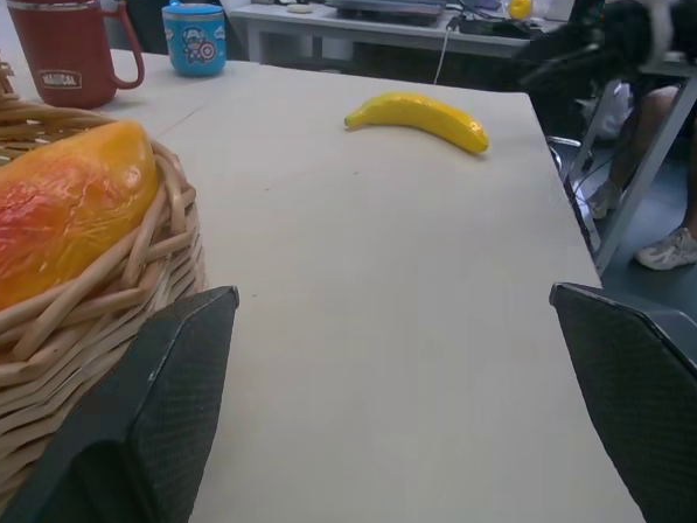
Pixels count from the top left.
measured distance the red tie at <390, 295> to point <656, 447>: No red tie visible.
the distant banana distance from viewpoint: 497 mm.
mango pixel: <50, 213>
